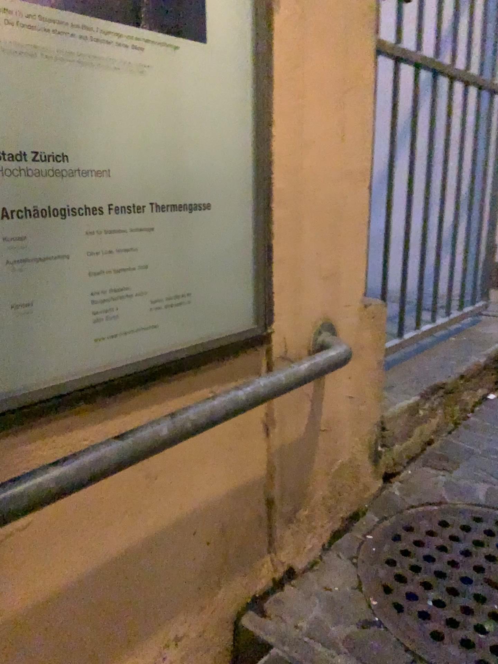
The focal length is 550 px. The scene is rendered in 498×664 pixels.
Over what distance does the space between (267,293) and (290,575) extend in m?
0.60

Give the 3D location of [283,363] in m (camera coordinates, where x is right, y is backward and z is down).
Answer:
(0.06, -1.02, 0.07)

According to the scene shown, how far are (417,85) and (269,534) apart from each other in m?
2.08

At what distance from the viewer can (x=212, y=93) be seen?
0.79m

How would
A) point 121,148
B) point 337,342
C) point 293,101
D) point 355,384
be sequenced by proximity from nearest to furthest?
point 121,148 < point 293,101 < point 337,342 < point 355,384

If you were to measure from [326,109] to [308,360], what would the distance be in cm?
46

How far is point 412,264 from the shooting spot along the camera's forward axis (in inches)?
101

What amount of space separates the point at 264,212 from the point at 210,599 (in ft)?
2.25

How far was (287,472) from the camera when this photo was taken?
1105 millimetres

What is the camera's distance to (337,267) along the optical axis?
1.12 m

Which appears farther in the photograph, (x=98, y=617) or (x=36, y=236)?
(x=98, y=617)

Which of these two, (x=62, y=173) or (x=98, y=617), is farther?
(x=98, y=617)

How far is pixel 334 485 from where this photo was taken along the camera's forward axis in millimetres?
1246

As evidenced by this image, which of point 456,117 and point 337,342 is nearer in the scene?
point 337,342

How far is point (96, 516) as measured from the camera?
765 mm

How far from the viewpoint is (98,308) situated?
0.71 metres

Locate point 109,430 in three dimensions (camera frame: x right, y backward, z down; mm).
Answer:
(-190, -755, 145)

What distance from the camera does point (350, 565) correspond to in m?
1.18

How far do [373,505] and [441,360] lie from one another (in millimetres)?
642

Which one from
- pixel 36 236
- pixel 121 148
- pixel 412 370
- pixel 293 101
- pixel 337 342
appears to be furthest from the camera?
pixel 412 370

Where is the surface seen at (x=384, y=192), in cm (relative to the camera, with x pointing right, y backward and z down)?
(65, -266, -64)

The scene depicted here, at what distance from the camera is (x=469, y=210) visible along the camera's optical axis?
2215 mm

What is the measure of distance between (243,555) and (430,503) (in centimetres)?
59
